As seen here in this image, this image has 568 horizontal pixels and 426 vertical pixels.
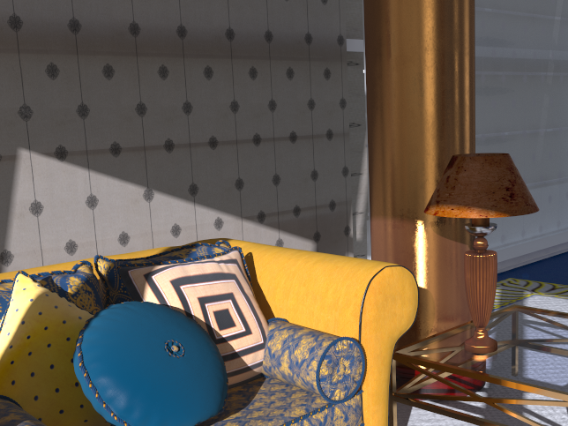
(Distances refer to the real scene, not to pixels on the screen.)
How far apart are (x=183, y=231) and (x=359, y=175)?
166 centimetres

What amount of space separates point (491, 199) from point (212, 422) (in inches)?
50.5

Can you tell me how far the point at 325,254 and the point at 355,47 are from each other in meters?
3.11

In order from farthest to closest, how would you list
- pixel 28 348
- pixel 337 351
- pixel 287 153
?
pixel 287 153
pixel 337 351
pixel 28 348

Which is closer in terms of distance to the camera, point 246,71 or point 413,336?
point 413,336

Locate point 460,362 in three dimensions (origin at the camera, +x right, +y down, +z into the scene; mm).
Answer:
(2523, 2125, 10919)

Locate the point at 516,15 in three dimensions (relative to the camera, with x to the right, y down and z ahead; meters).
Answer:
(1.98, -1.68, 6.68)

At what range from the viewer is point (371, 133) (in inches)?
141

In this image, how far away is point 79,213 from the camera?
423cm

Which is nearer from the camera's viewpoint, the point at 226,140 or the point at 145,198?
the point at 145,198

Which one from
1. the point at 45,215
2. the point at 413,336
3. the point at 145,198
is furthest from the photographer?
the point at 145,198

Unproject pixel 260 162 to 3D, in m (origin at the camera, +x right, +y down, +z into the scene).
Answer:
(-0.15, -0.32, 5.05)

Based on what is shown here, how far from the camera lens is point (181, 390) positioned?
2148 millimetres

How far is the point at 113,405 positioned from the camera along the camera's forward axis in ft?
6.82

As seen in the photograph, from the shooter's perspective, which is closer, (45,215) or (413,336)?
(413,336)

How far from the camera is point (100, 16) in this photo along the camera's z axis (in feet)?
14.0

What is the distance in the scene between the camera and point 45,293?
2.32 meters

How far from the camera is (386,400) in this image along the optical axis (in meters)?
2.65

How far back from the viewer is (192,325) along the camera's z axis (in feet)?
7.78

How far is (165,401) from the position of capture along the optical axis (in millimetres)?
2111

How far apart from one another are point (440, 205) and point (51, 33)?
2.26m

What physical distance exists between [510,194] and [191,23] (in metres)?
2.47

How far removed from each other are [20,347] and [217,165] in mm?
2748
